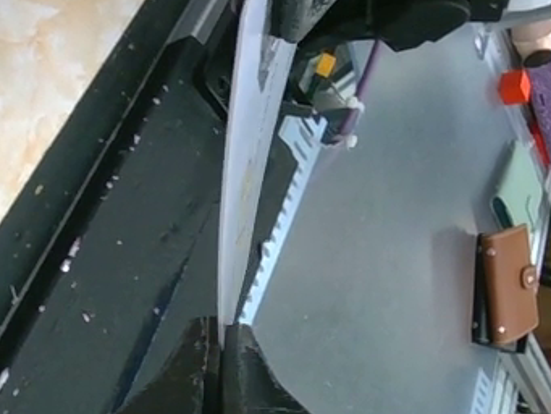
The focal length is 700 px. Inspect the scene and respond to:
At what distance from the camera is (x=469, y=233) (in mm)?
693

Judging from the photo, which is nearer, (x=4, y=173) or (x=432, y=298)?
(x=4, y=173)

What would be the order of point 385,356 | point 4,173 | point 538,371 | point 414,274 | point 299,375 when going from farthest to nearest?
1. point 538,371
2. point 414,274
3. point 385,356
4. point 299,375
5. point 4,173

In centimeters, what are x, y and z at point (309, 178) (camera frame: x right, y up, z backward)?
(2.1, 1.8, -46.4)

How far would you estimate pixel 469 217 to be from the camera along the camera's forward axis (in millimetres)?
695

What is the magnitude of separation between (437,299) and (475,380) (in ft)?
0.392

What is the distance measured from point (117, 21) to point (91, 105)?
0.044m

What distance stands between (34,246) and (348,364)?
266 millimetres

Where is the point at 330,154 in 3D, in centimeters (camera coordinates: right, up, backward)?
(3.6, 3.5, -48.7)

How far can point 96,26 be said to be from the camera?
326 mm

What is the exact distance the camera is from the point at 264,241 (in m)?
0.415

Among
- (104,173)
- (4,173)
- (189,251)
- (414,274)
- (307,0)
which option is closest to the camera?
(307,0)

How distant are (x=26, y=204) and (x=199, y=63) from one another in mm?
134

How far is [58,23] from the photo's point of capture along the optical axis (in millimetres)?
308

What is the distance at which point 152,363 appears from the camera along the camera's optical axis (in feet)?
1.096

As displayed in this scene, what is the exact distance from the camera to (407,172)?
0.586 m

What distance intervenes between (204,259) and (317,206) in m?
0.122

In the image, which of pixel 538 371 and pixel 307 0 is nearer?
pixel 307 0

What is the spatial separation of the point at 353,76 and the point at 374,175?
0.246 ft

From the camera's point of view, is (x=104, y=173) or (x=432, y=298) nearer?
(x=104, y=173)

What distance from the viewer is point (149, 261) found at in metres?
0.340

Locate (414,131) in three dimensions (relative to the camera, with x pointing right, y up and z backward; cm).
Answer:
(11.4, 6.2, -60.2)

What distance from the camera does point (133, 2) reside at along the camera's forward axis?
0.348 meters
